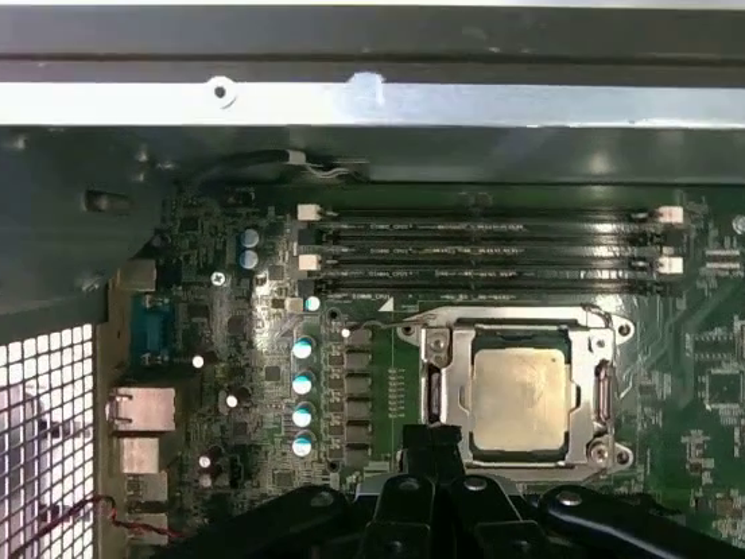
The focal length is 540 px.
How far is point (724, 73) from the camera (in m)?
0.084
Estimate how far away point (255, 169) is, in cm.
20.8
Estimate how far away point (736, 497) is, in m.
0.232
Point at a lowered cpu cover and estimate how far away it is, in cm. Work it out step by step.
Pixel: (519, 323)
Edge pixels: (419, 394), (612, 394)
Apparent span = 612 - 419 = 193 px
Actual span ~ 8.2 cm
Depth = focal length * actual span / apparent span = 540 * 8.2 / 193 = 22.9 cm
